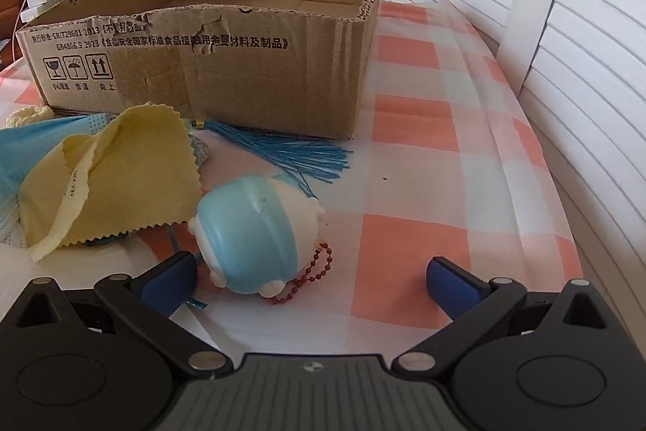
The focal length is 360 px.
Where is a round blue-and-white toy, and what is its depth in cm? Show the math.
Pixel: (254, 228)
Opposite edges: (206, 195), (300, 269)
Size in pixels = sqrt((300 - 206)^2 + (269 - 195)^2) = 120 px
Physical size: about 4.5 cm
Distance from the camera = focal length * physical size / size in pixels = 360 * 4.5 / 120 = 13.5 cm
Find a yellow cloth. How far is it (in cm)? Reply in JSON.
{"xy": [130, 176], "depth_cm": 14.9}
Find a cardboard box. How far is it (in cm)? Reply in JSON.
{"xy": [257, 38], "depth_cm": 16.5}
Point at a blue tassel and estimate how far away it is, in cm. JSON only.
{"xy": [302, 157], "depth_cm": 20.1}
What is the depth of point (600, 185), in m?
0.24
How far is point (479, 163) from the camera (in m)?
0.20
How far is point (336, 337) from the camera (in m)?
0.13
